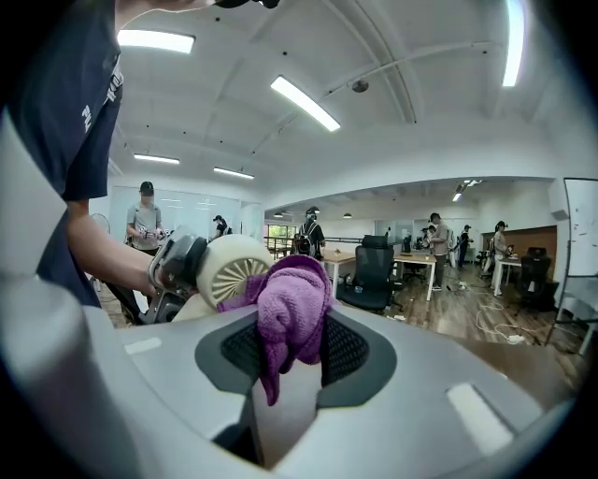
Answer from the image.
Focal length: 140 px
Is the surface at 356,137 less than 1 metre out from the lens? True or false? -> False.
What distance is the bunched purple terry cloth near 291,304 from the camera at? Report lengths in metres. -> 0.08 metres.
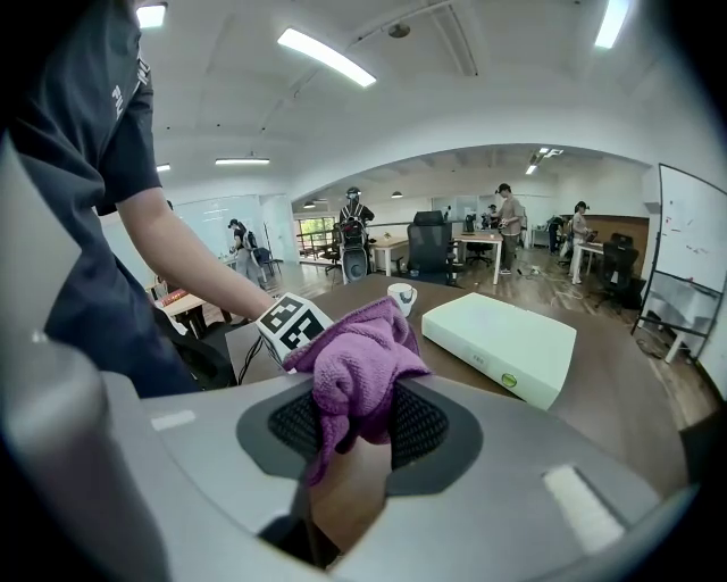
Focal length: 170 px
Is the surface at 265,171 less than 3 metres out from the lens? True or false? -> False.
What distance is the purple cloth near 354,362 from the camera at? Report lengths in metres. -> 0.08 metres.
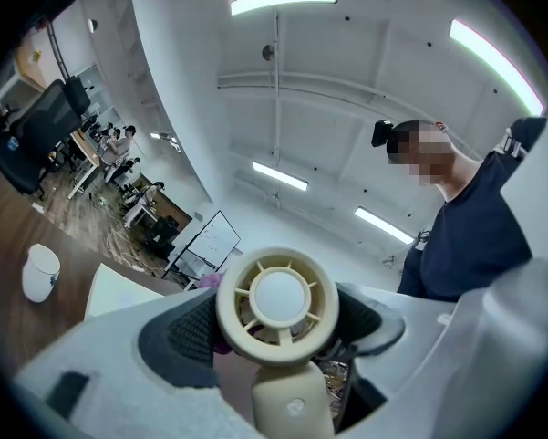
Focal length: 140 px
Is the small cream plastic fan near 280,297 less than 0.2 metres out from the lens? True or false? -> True.
What distance is the surface at 201,199 from the camera at? Report lengths in metres. -> 3.81 metres.
